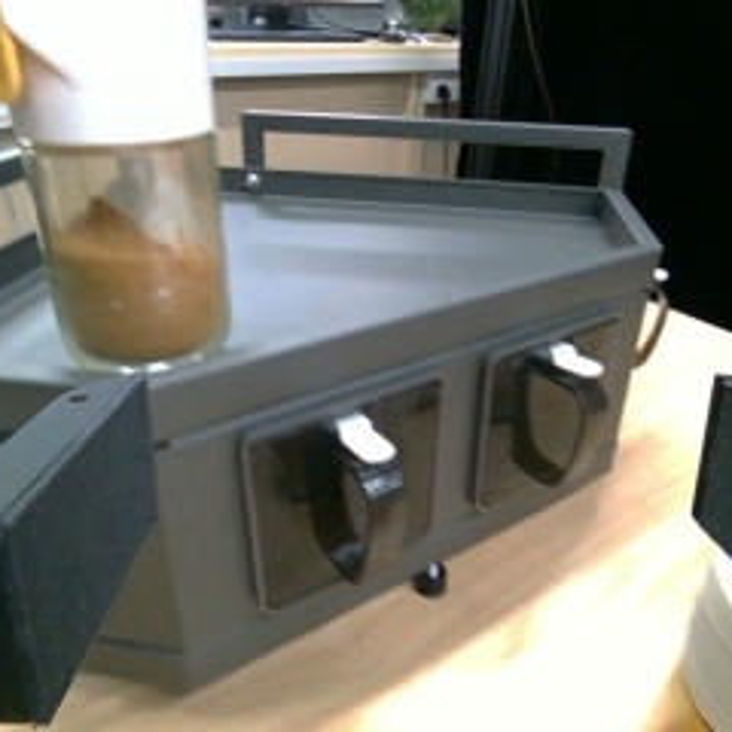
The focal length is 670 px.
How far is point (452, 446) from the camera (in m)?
0.26
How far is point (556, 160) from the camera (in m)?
1.27
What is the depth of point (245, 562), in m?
0.22
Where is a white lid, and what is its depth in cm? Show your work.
Pixel: (117, 83)
Edge pixels: (22, 73), (208, 73)
Span in pixels = 208 - 22 = 186 px
Actual span ≈ 4.6 cm
Depth = focal length * actual span / span in pixels = 670 * 4.6 / 186 = 16.6 cm
